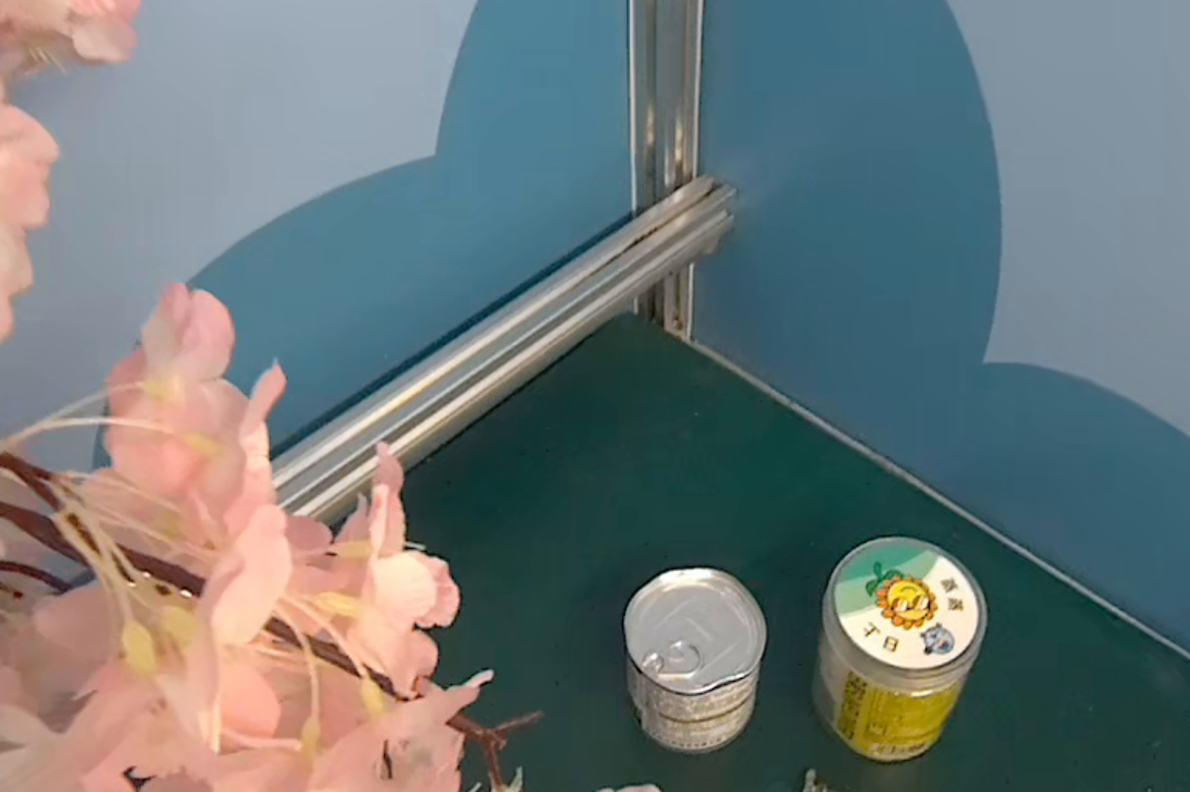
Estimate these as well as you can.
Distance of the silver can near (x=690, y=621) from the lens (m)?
0.546 m
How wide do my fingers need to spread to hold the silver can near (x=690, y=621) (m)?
0.069 m
